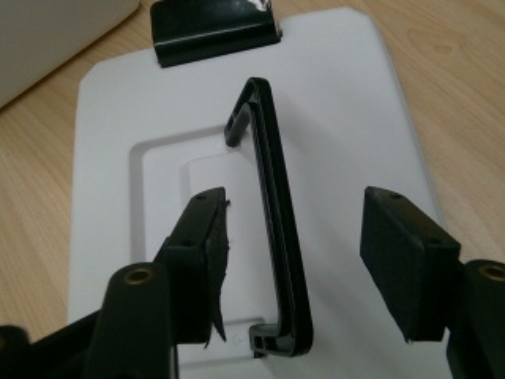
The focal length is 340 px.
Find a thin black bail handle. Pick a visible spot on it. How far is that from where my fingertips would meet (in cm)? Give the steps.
Where the fingertips would meet: pixel (293, 209), depth ≈ 11.2 cm
Thin black bail handle: pixel (272, 220), depth ≈ 12.0 cm
Ahead = object depth − fingertip depth = 12.0 − 11.2 = 0.8 cm
Right of the fingertips ≈ -0.7 cm
Down from the fingertips ≈ 0.4 cm
Straight-line distance = √(ahead² + right² + down²) = √(0.8² + (-0.7)² + 0.4²) = 1.1 cm
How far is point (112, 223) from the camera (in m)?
0.172
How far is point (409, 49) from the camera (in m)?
0.205
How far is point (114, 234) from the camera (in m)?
0.170
